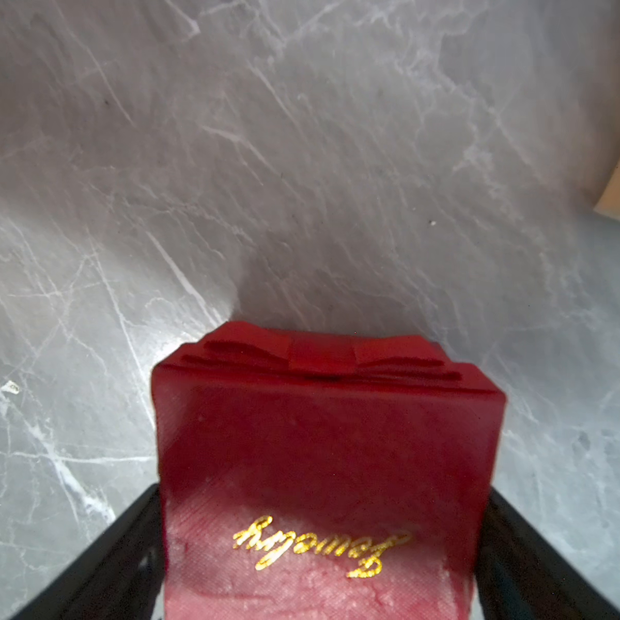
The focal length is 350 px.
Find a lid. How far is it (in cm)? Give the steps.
Position in the image: (327, 428)
Opposite edges: (158, 470), (493, 470)
Apparent span = 493 - 158 = 335 px
Actual span ~ 8.0 cm
Depth = focal length * actual span / apparent span = 350 * 8.0 / 335 = 8.4 cm
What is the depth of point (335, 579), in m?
0.09
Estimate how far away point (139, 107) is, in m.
0.12
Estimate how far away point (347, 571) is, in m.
0.09
